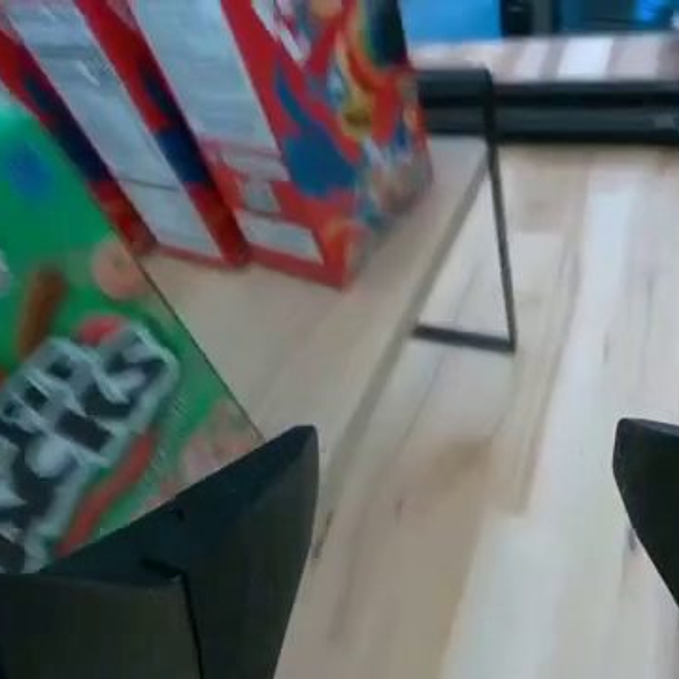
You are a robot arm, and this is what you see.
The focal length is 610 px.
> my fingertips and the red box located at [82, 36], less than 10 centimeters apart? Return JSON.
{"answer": false}
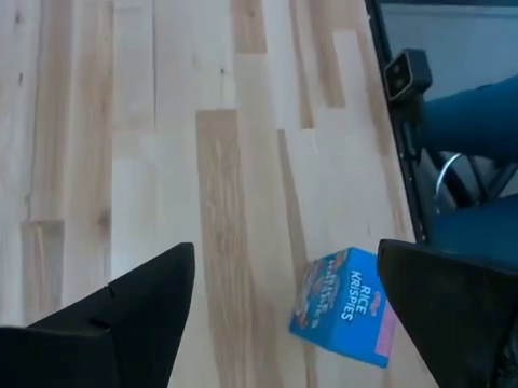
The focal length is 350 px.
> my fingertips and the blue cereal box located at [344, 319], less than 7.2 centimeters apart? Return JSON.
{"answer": false}
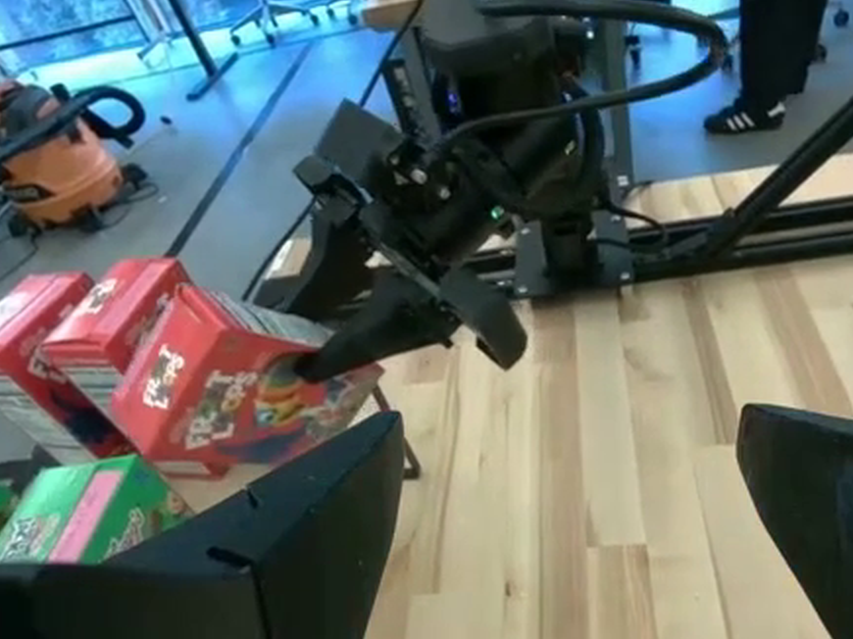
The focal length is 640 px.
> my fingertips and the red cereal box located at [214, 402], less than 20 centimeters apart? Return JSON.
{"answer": false}
